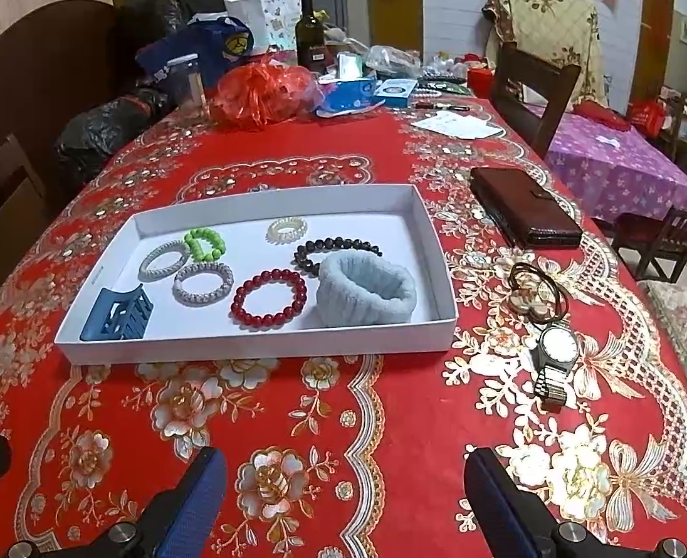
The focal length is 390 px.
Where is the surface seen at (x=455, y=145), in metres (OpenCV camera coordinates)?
(0.184, -0.231, 0.607)

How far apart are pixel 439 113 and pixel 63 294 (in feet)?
2.435

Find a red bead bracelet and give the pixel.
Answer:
(269, 298)

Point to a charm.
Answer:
(534, 288)

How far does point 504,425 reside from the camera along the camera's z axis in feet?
0.752

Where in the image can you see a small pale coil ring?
(288,231)

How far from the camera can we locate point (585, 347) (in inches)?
10.85

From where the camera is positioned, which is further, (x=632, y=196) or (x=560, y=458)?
(x=632, y=196)

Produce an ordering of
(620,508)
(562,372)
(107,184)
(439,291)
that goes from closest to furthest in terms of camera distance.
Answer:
1. (620,508)
2. (562,372)
3. (439,291)
4. (107,184)

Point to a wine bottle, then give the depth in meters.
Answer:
(309, 27), 0.872 meters

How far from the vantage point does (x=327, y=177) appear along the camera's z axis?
51.8 cm

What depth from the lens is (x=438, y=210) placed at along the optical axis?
43.9 centimetres

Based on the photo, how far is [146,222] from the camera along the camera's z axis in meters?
0.430

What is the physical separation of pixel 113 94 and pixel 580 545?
1.693m

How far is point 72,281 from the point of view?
395mm

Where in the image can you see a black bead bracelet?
(331,244)

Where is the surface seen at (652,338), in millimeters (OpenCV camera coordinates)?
(292, 39, 277)

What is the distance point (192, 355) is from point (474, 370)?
213mm

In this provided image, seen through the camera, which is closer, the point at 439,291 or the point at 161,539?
the point at 161,539

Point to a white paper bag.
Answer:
(265, 18)

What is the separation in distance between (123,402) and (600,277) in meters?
0.463

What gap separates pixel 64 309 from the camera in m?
0.355

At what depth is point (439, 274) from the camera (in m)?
0.318
